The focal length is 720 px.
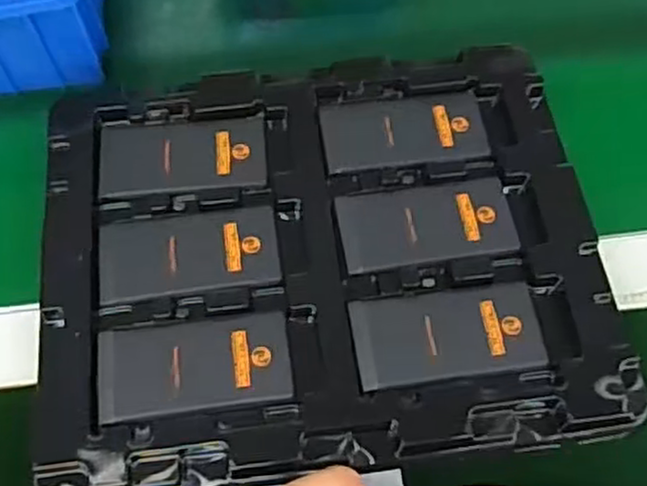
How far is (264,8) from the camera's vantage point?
1.607ft

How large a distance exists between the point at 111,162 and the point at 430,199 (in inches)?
6.77

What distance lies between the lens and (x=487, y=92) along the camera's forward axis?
408 millimetres

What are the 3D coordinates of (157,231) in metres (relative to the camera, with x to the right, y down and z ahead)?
(-0.086, -0.006, 0.370)

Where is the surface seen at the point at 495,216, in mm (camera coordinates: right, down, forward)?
(89, -14, 375)

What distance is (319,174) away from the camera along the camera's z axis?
0.383 metres

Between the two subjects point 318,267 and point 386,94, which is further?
point 386,94

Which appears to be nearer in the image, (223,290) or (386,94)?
(223,290)

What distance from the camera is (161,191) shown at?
38.2cm

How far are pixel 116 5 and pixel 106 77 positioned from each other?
66mm

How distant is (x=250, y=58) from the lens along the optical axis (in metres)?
0.465

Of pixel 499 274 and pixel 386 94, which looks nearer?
pixel 499 274

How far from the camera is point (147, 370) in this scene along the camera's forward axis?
0.338m

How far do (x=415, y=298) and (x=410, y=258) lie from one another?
2.1 centimetres

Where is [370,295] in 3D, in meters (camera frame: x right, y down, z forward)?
(0.023, 0.026, 0.356)

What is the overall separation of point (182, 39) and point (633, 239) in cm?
30.3

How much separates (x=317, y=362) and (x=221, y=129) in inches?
5.66

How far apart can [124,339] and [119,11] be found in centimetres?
24.5

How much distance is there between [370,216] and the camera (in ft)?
1.230

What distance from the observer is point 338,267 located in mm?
360

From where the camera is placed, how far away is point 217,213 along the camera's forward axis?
0.376 metres
